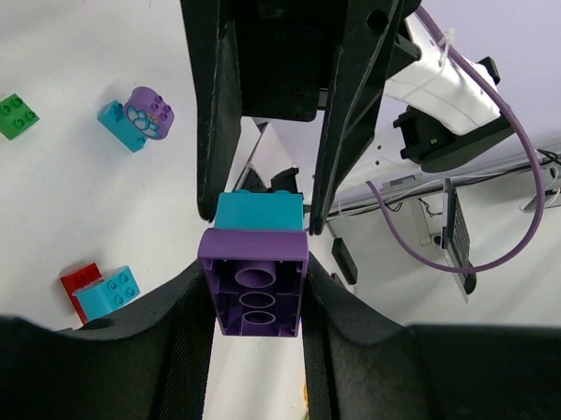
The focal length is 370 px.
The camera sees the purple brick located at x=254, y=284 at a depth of 121 mm.
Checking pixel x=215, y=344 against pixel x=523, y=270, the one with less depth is pixel x=215, y=344.
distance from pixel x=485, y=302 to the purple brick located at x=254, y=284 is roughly 1411 mm
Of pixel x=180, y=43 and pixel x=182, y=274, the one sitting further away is pixel x=180, y=43.
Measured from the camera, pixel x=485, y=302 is 1292 mm away.
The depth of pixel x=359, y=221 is 1135 mm.
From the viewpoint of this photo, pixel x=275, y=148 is 906 mm away.
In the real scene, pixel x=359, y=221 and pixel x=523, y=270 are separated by 551 mm, point to point.
